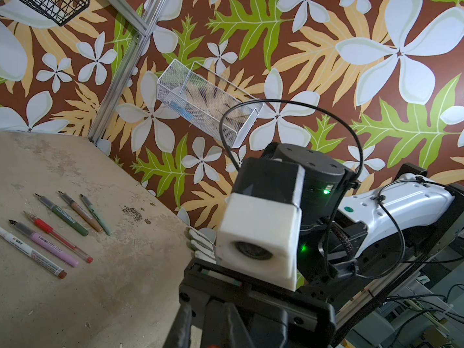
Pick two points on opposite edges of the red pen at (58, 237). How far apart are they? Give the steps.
Real span ≈ 13.9 cm
Opposite edges: (24, 212), (92, 261)
Apparent span = √((92 - 24)² + (261 - 212)²) = 84 px
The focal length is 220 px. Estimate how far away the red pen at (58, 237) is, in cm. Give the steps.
Depth = focal length · real span / apparent span = 220 · 13.9 / 84 = 36.4 cm
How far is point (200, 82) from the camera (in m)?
0.694
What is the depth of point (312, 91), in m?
0.618
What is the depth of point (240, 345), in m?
0.070
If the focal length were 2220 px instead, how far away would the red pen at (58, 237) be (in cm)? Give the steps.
Depth = focal length · real span / apparent span = 2220 · 13.9 / 84 = 367.4 cm
